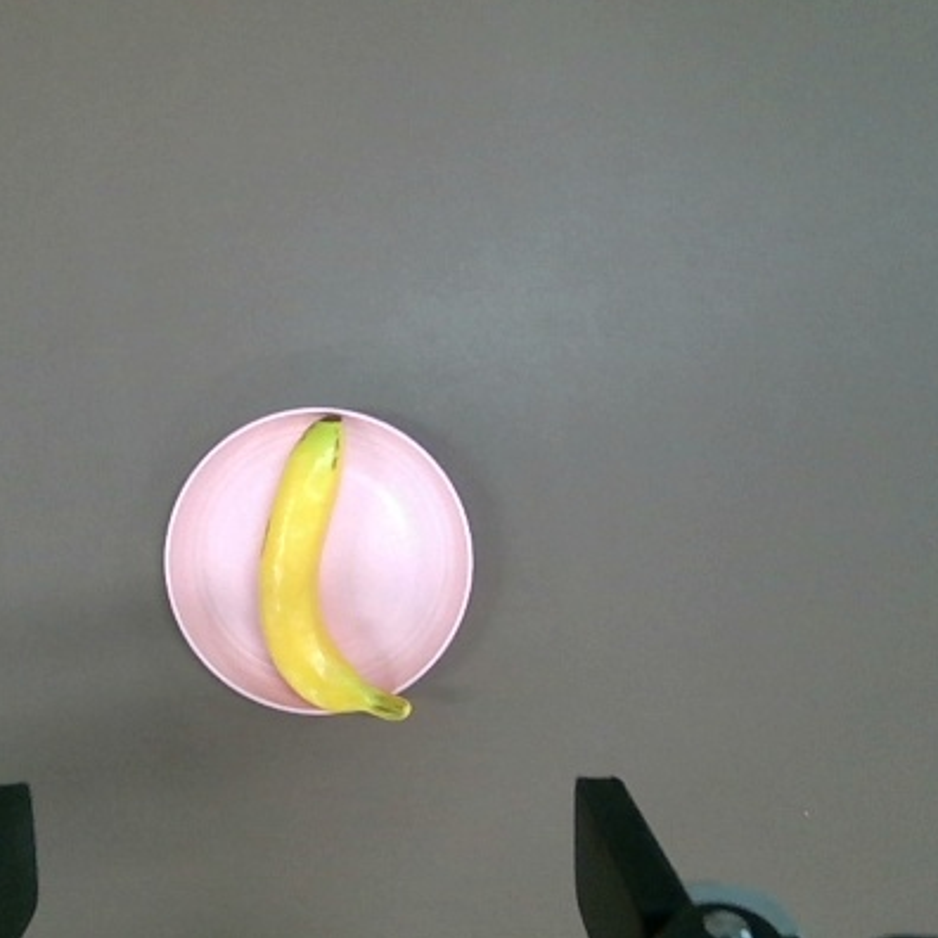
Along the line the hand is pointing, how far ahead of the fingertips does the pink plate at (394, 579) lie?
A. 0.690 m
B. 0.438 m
B. 0.438 m

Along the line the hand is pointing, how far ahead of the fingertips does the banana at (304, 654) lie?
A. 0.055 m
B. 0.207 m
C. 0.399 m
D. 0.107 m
C. 0.399 m

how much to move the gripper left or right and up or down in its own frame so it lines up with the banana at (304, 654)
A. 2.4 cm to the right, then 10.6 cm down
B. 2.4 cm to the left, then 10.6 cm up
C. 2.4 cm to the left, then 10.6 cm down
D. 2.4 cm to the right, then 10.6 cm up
C. 2.4 cm to the left, then 10.6 cm down

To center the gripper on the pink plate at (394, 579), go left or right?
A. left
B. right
B. right

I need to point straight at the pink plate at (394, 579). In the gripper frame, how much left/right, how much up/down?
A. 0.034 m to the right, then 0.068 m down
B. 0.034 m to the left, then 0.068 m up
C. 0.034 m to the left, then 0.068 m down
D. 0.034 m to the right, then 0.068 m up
A. 0.034 m to the right, then 0.068 m down

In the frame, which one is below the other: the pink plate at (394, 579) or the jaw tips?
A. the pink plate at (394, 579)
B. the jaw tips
B. the jaw tips

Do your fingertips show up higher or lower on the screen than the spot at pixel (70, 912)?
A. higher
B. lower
A. higher

